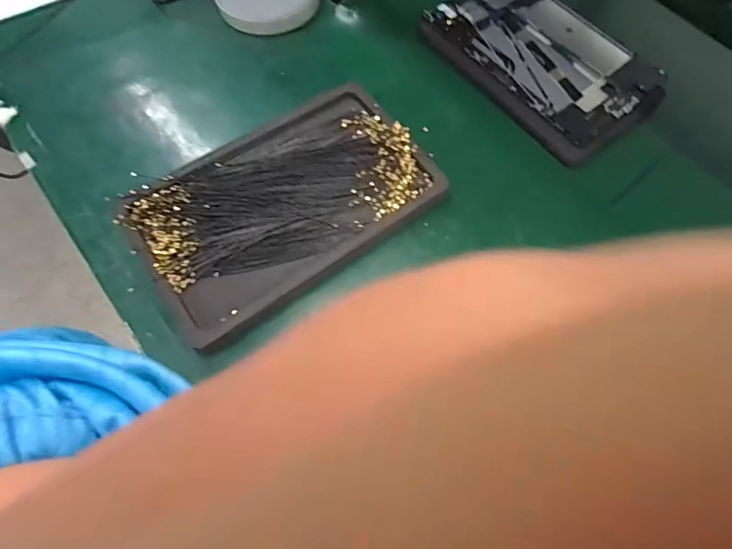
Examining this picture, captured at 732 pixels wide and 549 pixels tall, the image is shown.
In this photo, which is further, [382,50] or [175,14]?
[175,14]

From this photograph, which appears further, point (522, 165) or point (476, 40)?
point (476, 40)

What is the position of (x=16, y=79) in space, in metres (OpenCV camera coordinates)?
(-0.323, -0.186, 0.444)

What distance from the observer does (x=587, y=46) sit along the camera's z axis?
0.45m

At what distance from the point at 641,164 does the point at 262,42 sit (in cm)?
41.2

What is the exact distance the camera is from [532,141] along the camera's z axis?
0.41m

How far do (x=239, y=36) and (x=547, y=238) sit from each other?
1.271 ft

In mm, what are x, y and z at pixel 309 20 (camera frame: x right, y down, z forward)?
(-61, -285, 486)

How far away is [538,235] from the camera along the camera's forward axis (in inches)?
15.17

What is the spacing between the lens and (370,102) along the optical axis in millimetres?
418

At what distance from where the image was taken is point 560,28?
0.46 m

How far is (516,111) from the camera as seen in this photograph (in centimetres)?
42.0

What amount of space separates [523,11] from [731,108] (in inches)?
21.06

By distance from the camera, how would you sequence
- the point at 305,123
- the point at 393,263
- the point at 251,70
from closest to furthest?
the point at 393,263 < the point at 305,123 < the point at 251,70

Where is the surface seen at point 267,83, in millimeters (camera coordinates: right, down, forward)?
(-97, -195, 451)

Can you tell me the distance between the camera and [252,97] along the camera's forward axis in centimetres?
44.3

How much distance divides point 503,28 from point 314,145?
25.9cm

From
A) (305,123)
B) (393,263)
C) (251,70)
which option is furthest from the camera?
(251,70)

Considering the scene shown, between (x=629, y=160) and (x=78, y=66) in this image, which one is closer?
(x=629, y=160)

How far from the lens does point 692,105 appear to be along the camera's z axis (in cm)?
76.3

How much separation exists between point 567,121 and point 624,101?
0.07 m

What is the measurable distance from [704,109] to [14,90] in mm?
1007

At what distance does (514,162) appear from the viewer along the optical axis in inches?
15.80
